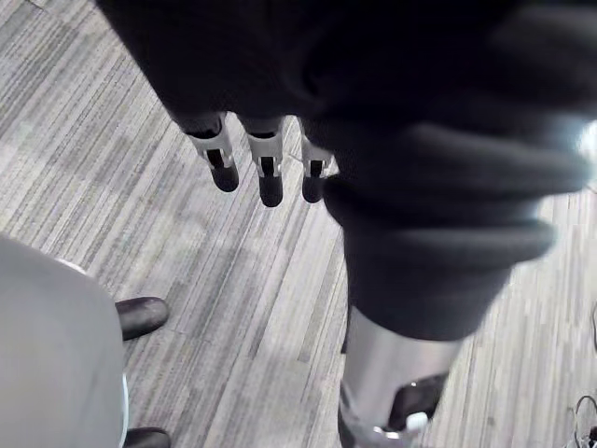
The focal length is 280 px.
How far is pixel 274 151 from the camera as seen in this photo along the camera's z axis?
15.1 cm

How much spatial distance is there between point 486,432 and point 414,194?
1063 millimetres

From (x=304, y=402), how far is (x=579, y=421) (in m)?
1.16

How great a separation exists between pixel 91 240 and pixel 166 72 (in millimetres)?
533

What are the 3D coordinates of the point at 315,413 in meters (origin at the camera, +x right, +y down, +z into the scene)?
(0.020, 0.374, 0.588)

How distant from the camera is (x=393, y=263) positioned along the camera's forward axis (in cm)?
6.2

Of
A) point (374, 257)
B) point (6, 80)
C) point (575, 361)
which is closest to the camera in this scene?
point (374, 257)

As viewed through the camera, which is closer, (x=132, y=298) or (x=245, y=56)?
(x=245, y=56)

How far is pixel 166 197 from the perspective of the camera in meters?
0.54

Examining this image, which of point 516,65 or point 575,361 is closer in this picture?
point 516,65

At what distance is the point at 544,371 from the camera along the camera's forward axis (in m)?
0.94

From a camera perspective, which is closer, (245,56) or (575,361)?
(245,56)

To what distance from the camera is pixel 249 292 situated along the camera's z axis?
0.56 meters

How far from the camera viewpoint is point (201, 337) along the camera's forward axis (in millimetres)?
526

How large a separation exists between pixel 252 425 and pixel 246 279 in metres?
0.27

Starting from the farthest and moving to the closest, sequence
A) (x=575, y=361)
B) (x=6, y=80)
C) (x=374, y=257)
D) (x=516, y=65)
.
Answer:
(x=575, y=361) > (x=6, y=80) > (x=374, y=257) > (x=516, y=65)

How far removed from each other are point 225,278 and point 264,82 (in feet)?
1.72

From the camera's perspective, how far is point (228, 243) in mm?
562

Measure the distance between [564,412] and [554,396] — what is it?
98mm

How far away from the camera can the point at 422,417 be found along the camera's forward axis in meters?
0.10

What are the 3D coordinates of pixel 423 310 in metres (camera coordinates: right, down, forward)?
(0.026, 0.017, 0.063)

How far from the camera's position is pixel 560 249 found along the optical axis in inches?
40.25

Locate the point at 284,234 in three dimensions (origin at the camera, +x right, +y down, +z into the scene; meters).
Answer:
(-0.046, 0.004, 0.604)
